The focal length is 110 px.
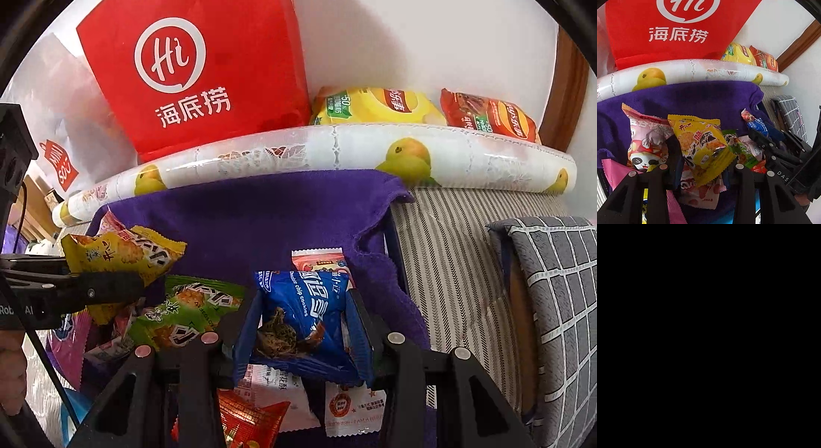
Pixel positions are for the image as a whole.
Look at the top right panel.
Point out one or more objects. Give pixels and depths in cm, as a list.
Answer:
- strawberry wrapper (701, 191): 9.4 cm
- yellow rice-cracker packet (702, 148): 8.4 cm
- purple cloth (677, 101): 16.6 cm
- green packet (739, 148): 13.2 cm

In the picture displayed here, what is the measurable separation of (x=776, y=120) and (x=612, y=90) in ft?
1.32

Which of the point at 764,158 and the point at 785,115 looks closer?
the point at 764,158

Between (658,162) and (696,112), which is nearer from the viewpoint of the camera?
(658,162)

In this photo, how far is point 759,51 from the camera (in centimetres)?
33.3

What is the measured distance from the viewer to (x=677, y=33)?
0.13 metres

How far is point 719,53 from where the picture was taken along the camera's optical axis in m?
0.20

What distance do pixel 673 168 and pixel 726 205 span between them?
0.390 ft

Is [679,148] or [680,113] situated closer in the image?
[679,148]

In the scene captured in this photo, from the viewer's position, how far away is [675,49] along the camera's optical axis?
6.17 inches

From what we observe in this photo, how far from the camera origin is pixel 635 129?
86 mm

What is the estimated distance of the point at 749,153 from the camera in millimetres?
128

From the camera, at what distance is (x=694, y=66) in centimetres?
15.5

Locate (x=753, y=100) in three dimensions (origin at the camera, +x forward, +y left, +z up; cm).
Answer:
(22.7, -10.2, 2.8)

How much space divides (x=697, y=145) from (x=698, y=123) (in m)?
0.03

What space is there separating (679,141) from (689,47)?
6.32 inches

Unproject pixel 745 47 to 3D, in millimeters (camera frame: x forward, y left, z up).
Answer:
(294, -125, 219)

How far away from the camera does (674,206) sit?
0.08m
